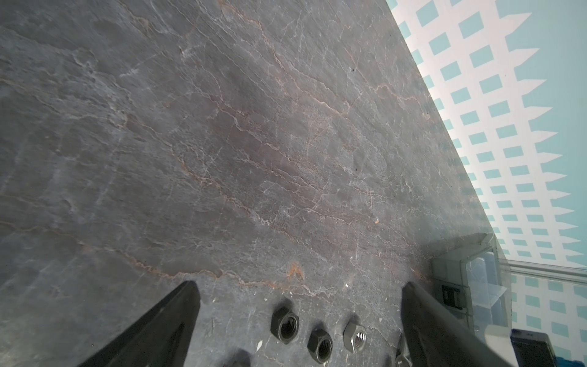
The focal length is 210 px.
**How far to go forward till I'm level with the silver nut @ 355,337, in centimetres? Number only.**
5.7

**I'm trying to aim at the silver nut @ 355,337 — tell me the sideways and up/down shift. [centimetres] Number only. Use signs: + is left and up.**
-6.1, -14.4

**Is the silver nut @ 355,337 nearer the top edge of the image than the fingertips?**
no

